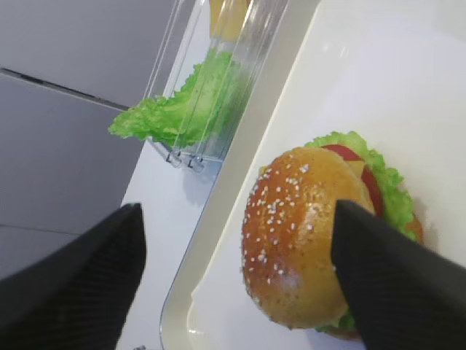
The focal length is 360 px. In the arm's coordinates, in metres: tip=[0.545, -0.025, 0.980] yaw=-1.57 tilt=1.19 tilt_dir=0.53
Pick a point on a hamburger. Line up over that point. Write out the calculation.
Hamburger: pixel (320, 249)
Going straight down, the gripper lands at: (331, 265)
Gap right in the picture ≈ -0.002 m
Gap up in the picture ≈ 0.007 m
Picture right, in the arm's axes = (cos(yaw), sin(yaw)) = (cos(-1.57), sin(-1.57)) = (0.001, -1.000)
Picture up, in the arm's axes = (-sin(yaw), cos(yaw)) = (1.000, 0.001)
Move = gap right × picture right + gap up × picture up = -0.002 × (0.001, -1.000) + 0.007 × (1.000, 0.001) = (0.007, 0.002) m
Target = tip + move = (0.545, -0.025) + (0.007, 0.002) = (0.552, -0.023) m
Distance to move = √(0.007² + 0.002²) = 0.007 m
Lined up already (within 0.02 m)? 0.007 < 0.02, so yes
